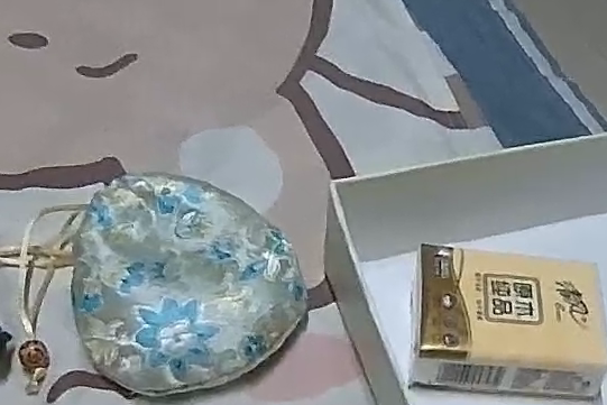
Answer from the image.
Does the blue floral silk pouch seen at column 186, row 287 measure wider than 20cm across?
no

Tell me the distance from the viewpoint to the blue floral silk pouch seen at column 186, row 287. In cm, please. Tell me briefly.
Around 31.0cm.

